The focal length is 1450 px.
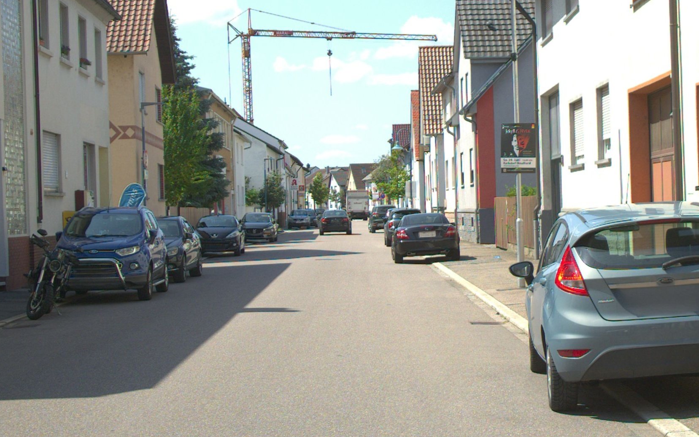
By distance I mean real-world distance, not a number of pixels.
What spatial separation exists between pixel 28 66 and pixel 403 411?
20235 millimetres

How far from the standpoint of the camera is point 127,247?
24537 millimetres

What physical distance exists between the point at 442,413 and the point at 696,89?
9525 mm

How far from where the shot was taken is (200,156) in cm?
6035

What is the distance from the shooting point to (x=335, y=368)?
13554 mm

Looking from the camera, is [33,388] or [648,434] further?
[33,388]

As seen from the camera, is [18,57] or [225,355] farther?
[18,57]

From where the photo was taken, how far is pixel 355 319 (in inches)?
777

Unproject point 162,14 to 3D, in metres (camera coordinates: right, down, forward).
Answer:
(-6.03, -6.53, 46.54)

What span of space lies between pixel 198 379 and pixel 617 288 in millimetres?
4272

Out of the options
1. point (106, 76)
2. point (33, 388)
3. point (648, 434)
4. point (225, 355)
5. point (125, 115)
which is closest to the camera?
point (648, 434)

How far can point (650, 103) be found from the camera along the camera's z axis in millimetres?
22971

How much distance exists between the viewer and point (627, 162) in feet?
80.8

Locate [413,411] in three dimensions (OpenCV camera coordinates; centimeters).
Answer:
(48, 143, 1077)

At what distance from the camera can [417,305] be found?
882 inches

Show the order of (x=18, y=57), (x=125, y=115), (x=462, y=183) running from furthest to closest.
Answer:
(x=462, y=183) → (x=125, y=115) → (x=18, y=57)

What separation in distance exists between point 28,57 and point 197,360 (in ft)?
53.6

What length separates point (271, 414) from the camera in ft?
34.6

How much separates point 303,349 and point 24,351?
336cm

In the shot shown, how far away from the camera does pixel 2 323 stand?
20951mm

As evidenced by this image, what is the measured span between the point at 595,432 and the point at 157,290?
1603 cm

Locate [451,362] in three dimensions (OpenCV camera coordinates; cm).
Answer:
(99, 139, 1402)

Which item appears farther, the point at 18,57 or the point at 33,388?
the point at 18,57
